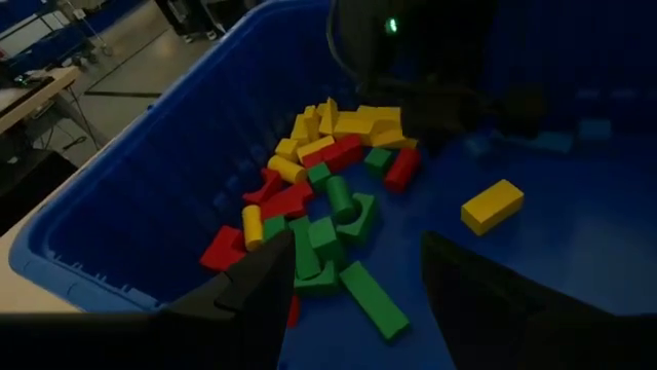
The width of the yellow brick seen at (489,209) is 3.8 cm.
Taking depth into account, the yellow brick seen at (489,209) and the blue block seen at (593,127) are 16.6 cm apart.
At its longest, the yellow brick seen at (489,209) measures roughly 7.0 cm.
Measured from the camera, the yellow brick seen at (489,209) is 37.4 cm away.
